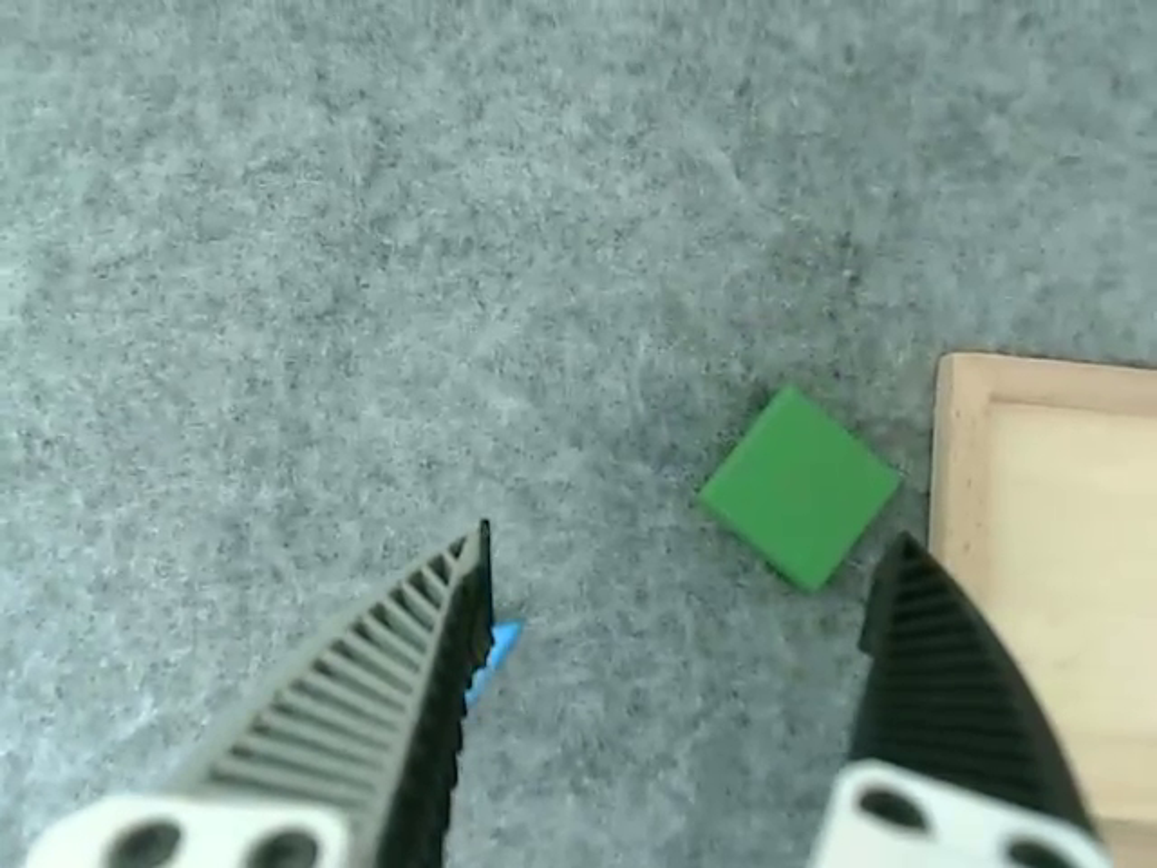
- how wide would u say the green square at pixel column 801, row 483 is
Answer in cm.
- About 3.4 centimetres.
